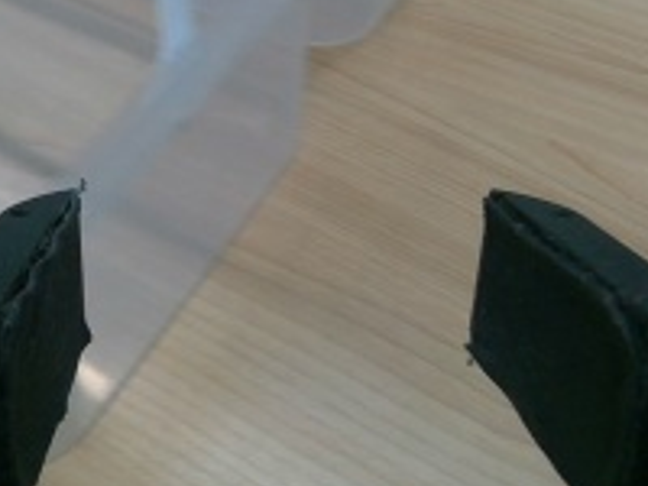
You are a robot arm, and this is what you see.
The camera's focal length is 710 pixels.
(1) Distance of the spot at [147, 202] from the lens? Answer in millimeters. Digits only.
Solution: 255
(2) distance from the spot at [610, 432] to the spot at [558, 406]? Answer in millimeters. Digits only.
Solution: 9
(3) Distance of the spot at [610, 432] from camera < 200 millimetres? Reply YES or NO.
Solution: YES
(4) How far is the spot at [562, 56] away from the spot at [594, 442]? Answer in millimeters. Digits only.
Solution: 259
(5) distance from camera to the spot at [552, 244]? Answer in millimeters. Digits only.
Solution: 90
(6) Which has the lower depth value, the spot at [594, 442] or the spot at [257, 419]?
Solution: spot at [594, 442]
(7) how far away is the spot at [562, 56] from the camera in this shot
Answer in millimeters. Digits only.
Solution: 310
(8) How far does the camera sit from the spot at [558, 406]? Answer in millimeters. Digits only.
Solution: 88
